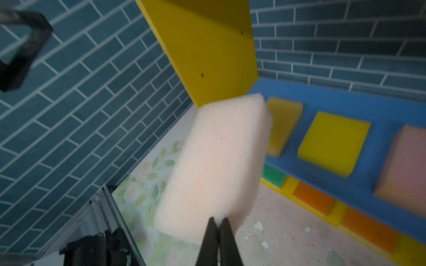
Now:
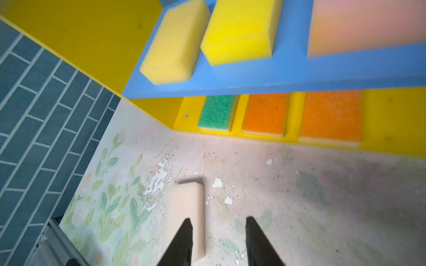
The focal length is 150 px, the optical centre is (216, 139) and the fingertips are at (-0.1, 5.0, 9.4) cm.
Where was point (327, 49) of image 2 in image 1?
[387, 200]
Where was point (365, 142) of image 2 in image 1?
[395, 255]
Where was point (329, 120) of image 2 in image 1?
[369, 224]
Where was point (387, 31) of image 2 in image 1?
out of view
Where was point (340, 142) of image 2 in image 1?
[373, 245]
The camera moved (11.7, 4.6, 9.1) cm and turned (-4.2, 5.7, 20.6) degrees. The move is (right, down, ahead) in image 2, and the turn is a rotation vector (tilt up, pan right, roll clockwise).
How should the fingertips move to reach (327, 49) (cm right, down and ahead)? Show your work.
Match in image 1: (387, 200)
Lens distortion: small, but non-square pixels can throw off triangulation
Depth by eye ≈ 11.9 cm
Right of the camera ≈ 8.8 cm
Down from the camera ≈ -6.7 cm
From the fingertips = (right, down, depth) - fingertips = (8.8, -6.7, 11.9) - (-0.1, 5.0, 9.4) = (8.9, -11.7, 2.5) cm
Between the fingers? no
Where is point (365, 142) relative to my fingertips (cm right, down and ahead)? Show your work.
Match in image 1: (395, 255)
Lens distortion: small, but non-square pixels can throw off triangulation
Depth by eye ≈ 19.8 cm
Right of the camera = (x - centre x) * depth / focal length = (365 - 216) * 19.8 / 150 = 19.7 cm
Down from the camera = (y - centre y) * depth / focal length = (142 - 139) * 19.8 / 150 = 0.4 cm
From the fingertips = (right, down, depth) - fingertips = (19.7, 0.4, 19.8) - (-0.1, 5.0, 9.4) = (19.8, -4.6, 10.4) cm
Between the fingers? no
